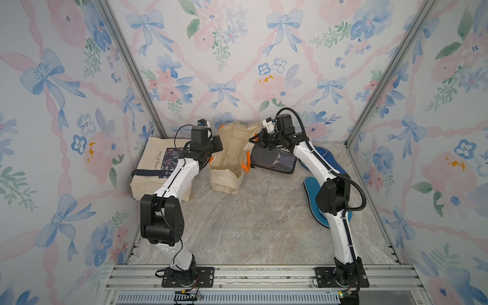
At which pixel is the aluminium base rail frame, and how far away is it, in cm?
(254, 285), 74.8 cm
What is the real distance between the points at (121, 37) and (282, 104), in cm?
78.8
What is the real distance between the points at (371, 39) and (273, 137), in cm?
58.7
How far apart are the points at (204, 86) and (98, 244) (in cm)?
81.3
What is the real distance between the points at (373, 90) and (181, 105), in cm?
102.3
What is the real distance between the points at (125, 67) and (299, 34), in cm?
77.3
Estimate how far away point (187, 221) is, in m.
0.910
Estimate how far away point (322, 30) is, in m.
0.790
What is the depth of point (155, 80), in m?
0.943
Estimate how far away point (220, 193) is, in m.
1.005
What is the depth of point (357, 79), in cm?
93.9
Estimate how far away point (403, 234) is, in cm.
83.6
